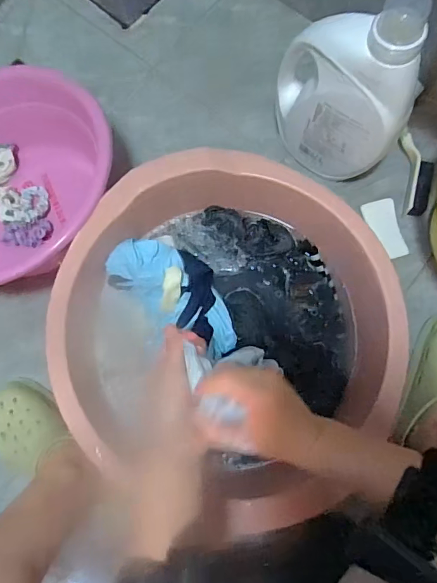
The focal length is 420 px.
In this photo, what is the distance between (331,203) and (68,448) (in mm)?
472

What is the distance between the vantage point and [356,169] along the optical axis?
2.160ft

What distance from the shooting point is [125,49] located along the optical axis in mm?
797

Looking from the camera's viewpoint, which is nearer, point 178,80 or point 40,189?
point 40,189

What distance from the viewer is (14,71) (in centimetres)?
66.3

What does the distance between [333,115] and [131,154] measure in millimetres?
361

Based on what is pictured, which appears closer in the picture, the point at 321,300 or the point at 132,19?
the point at 321,300

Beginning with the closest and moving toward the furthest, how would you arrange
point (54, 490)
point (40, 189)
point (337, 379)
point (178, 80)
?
point (54, 490) < point (337, 379) < point (40, 189) < point (178, 80)

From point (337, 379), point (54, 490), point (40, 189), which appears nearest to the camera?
point (54, 490)

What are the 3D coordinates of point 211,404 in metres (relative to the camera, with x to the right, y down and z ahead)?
(-0.005, 0.093, 0.350)

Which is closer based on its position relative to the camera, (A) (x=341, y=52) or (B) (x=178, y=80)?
(A) (x=341, y=52)

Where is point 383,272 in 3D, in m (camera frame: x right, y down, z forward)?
(0.206, -0.023, 0.531)

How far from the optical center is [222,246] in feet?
2.082

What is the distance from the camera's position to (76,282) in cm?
53.9

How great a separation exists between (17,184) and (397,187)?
2.199 ft

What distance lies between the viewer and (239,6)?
82.0 centimetres

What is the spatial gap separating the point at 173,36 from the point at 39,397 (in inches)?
27.03

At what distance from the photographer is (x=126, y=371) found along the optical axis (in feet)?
1.962

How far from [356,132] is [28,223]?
20.51 inches

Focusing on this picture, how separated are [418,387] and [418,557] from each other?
1.149 ft

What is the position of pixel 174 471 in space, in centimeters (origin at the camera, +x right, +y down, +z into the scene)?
(-3.8, 15.4, 36.2)

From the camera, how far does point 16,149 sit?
73.1 centimetres

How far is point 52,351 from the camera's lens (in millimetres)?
514
